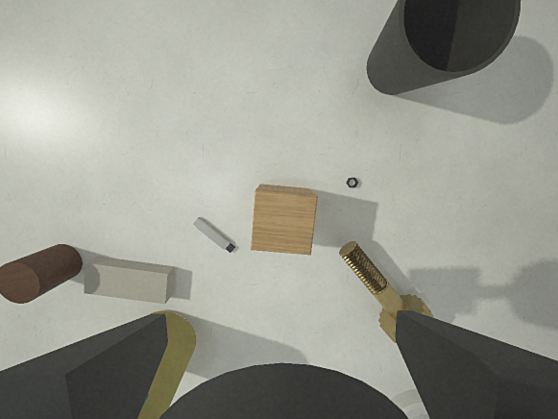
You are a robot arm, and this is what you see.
Operator: Less than 100 mm between the lens and the bolt at (381,288)?
Robot: No
Operator: What is the range offset of the plug at (213,234) behind the block at (283,219)?
Robot: 62 mm
Operator: How far does the camera sit from the cylinder at (37,273)?
Robot: 232 mm
